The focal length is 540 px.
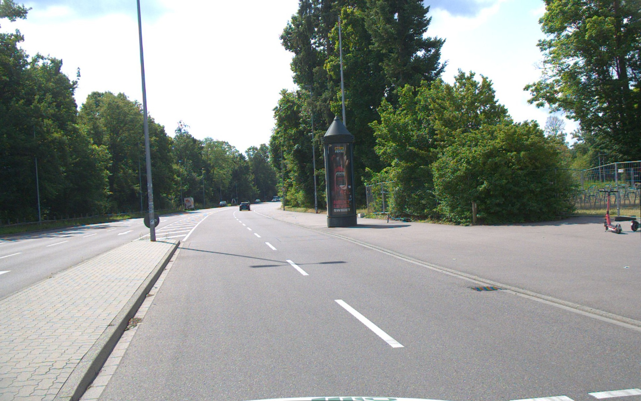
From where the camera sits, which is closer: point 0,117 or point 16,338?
point 16,338

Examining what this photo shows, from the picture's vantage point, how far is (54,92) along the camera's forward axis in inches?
1897

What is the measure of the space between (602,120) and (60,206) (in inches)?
2612

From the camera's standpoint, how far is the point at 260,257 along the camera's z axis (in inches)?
608

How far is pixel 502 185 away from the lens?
21.6 meters

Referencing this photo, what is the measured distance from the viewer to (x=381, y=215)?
3378 centimetres

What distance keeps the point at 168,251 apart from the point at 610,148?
136 feet

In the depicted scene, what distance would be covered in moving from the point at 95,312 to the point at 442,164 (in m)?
18.5

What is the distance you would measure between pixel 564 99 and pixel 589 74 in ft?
11.0

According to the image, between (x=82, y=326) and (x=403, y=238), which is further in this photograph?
(x=403, y=238)

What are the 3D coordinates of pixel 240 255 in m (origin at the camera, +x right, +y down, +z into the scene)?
(-2.55, 1.65, 16.04)

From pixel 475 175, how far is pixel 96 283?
1705cm

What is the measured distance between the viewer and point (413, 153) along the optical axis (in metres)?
28.2

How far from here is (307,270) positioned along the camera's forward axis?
1241cm

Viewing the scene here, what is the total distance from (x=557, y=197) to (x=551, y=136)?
8.59 ft

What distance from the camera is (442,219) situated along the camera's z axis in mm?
25464

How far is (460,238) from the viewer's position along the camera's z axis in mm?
17230

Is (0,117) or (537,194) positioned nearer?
(537,194)

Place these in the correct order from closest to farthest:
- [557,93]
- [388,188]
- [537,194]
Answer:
[537,194]
[388,188]
[557,93]

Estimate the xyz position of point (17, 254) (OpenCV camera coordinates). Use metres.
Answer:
(-10.91, 1.93, 19.06)

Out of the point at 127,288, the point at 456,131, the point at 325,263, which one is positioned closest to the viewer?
the point at 127,288

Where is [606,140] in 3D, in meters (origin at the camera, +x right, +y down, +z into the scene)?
(23.70, -4.53, 45.48)

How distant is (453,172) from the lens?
22.7 metres
